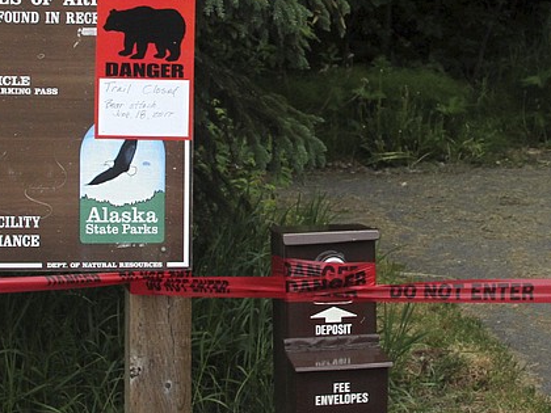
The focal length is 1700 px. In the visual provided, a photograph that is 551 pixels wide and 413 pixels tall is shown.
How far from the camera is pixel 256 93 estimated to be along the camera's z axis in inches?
246

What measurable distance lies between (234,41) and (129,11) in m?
1.42

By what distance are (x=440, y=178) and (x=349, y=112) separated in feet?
4.47

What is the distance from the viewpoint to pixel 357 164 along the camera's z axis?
13.3 m

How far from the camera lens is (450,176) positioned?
500 inches

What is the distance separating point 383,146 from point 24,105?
8.25 m

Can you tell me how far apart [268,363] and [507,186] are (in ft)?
20.6

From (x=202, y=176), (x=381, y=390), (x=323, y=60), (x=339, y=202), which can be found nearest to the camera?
(x=381, y=390)

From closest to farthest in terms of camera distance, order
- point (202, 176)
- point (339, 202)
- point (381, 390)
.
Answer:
point (381, 390) < point (202, 176) < point (339, 202)

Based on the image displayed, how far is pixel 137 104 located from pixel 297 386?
103cm

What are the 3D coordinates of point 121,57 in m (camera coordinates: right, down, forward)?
(-0.47, -0.46, 5.24)

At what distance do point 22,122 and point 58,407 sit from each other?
3.64 feet

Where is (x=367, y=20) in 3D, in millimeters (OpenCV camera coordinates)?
(839, -1695, 15454)

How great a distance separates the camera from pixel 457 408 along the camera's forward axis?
21.8 ft

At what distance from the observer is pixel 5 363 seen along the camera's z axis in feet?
19.2

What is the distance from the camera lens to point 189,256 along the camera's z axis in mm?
5309

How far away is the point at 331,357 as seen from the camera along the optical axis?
494cm

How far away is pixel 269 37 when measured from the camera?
6698 millimetres

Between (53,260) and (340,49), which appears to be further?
(340,49)

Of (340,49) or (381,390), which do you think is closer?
(381,390)

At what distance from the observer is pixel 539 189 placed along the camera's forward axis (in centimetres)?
1195

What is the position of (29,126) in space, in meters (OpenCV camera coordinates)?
(-0.75, -0.25, 5.27)
